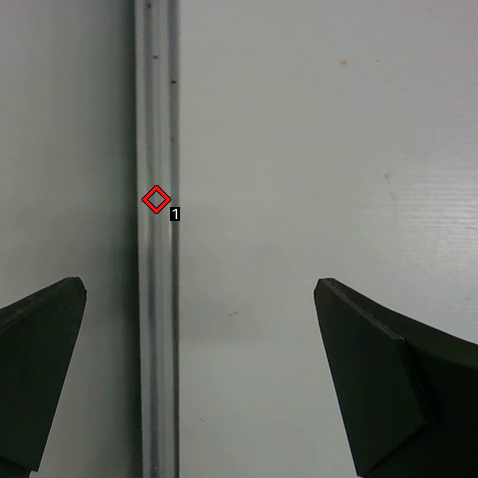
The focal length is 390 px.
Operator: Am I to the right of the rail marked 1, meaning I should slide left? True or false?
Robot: true
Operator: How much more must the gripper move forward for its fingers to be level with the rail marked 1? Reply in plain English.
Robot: 0.207 m from the fingertips.
